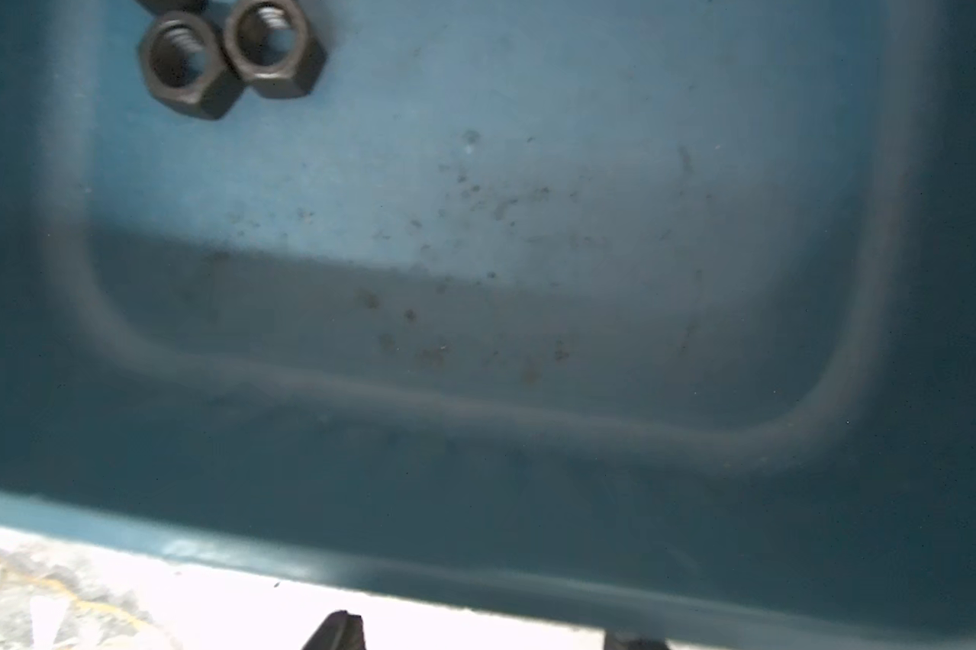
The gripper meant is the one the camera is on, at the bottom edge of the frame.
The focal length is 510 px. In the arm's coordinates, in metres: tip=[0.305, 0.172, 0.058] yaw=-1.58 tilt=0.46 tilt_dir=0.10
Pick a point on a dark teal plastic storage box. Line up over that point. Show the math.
Dark teal plastic storage box: at (709, 302)
Spot straight below the gripper: (503, 538)
Error right in the image ≈ 0.055 m
Error up in the image ≈ 0.062 m
Image right, in the arm's axes = (cos(yaw), sin(yaw)) = (cos(-1.58), sin(-1.58)) = (-0.009, -1.000)
Image up, in the arm's axes = (-sin(yaw), cos(yaw)) = (1.000, -0.009)
Move = error right × image right + error up × image up = 0.055 × (-0.009, -1.000) + 0.062 × (1.000, -0.009) = (0.062, -0.056) m
Target = tip + move = (0.305, 0.172) + (0.062, -0.056) = (0.367, 0.116) m
Length of the move = √(0.062² + (-0.056)²) = 0.084 m
Lined up before moving (within 0.02 m)? 0.084 ≥ 0.02, so no
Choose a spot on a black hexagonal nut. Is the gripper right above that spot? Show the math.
Black hexagonal nut: at (271, 44)
Spot straight below the gripper: (503, 538)
Error right in the image ≈ -0.061 m
Error up in the image ≈ 0.123 m
Image right, in the arm's axes = (cos(yaw), sin(yaw)) = (cos(-1.58), sin(-1.58)) = (-0.009, -1.000)
Image up, in the arm's axes = (-sin(yaw), cos(yaw)) = (1.000, -0.009)
Move = error right × image right + error up × image up = -0.061 × (-0.009, -1.000) + 0.123 × (1.000, -0.009) = (0.124, 0.060) m
Target = tip + move = (0.305, 0.172) + (0.124, 0.060) = (0.429, 0.232) m
Length of the move = √(0.124² + 0.060²) = 0.138 m
Lined up (within 0.02 m)? 0.138 ≥ 0.02, so no
